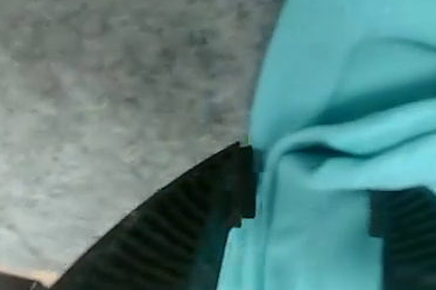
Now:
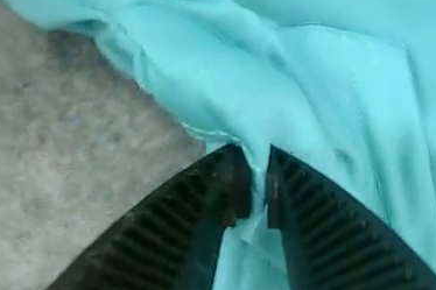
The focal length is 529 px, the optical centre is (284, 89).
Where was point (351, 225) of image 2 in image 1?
on the gripper
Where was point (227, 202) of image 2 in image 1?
on the gripper
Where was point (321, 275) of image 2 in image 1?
on the gripper
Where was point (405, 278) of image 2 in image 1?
on the gripper
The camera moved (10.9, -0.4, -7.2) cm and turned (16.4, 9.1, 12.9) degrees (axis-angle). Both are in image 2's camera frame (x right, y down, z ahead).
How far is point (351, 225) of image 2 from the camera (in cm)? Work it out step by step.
Same point in image 1: it moves with the camera, so can't triangulate
Depth by eye ≈ 10.4 cm
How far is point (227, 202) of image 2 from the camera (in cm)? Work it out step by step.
Same point in image 1: it moves with the camera, so can't triangulate
Depth by eye ≈ 12.1 cm
